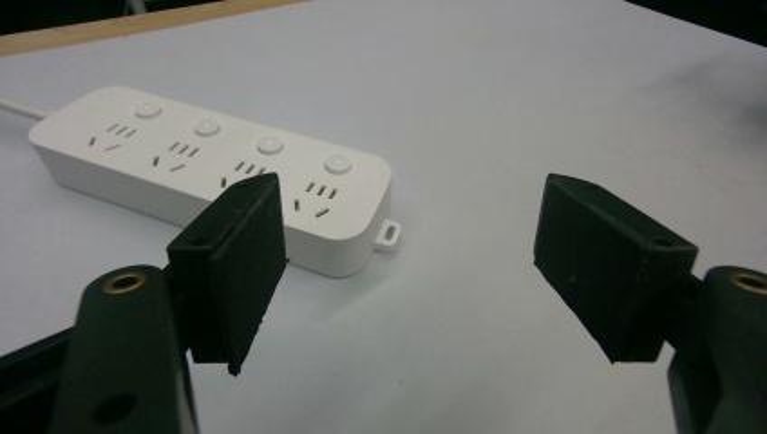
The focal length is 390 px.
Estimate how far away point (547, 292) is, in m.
0.21
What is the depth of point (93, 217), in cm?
22.2
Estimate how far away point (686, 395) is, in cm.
6.8
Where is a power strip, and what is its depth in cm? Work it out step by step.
Location: (151, 152)
Opposite edges: (33, 127), (401, 229)
Apparent size = sqrt((401 - 33)^2 + (229 - 127)^2) = 382 px
Actual size: about 21.8 cm
Depth = focal length * actual size / apparent size = 390 * 21.8 / 382 = 22.3 cm
